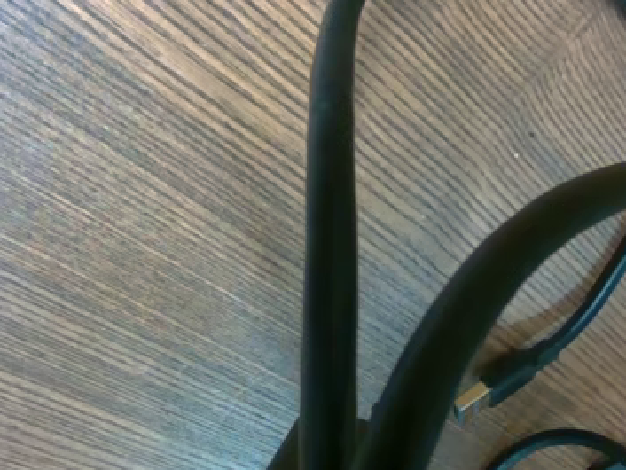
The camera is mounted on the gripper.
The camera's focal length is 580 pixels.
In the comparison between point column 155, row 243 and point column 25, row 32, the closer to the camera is point column 25, row 32.
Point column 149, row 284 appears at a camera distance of 0.153 m.
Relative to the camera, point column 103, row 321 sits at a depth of 0.153 m.
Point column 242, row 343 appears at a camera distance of 0.167 m.
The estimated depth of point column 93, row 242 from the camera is 0.145 m.
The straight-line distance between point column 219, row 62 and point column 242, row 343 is 0.078 m.
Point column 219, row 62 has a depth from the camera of 0.137 m.
